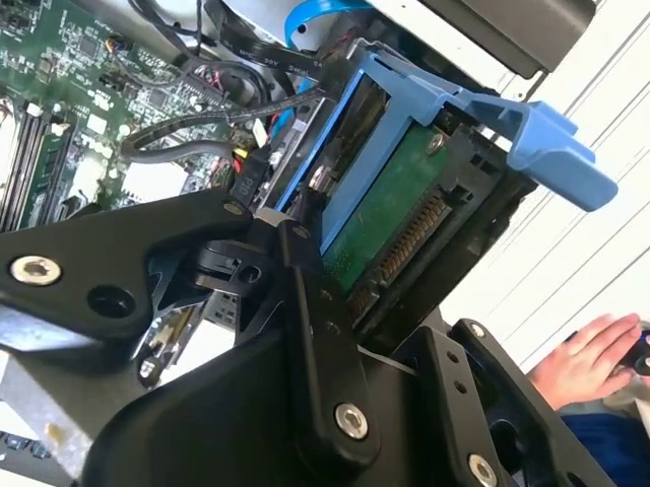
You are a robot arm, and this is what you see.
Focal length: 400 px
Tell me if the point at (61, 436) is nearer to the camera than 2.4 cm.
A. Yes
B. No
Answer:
B.
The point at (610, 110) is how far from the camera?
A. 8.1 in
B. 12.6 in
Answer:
B.
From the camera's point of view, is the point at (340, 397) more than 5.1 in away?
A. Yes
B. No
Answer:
B.
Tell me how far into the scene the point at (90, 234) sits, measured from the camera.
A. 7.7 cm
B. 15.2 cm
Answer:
A.
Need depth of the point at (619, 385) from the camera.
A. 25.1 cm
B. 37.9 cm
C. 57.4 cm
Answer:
C.
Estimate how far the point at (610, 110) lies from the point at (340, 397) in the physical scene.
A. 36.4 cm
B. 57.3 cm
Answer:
A.
